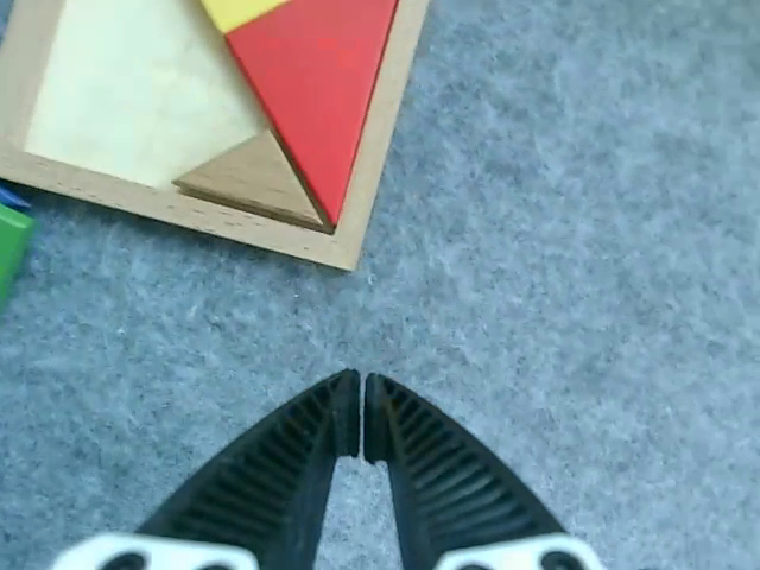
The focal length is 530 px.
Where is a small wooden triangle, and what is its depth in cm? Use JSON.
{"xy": [254, 178], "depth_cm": 16.6}
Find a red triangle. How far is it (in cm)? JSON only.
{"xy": [310, 56], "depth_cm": 16.7}
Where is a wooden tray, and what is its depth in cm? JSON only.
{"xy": [86, 141], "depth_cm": 16.3}
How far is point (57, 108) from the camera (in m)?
0.16
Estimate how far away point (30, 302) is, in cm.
16.9
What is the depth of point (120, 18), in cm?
16.6
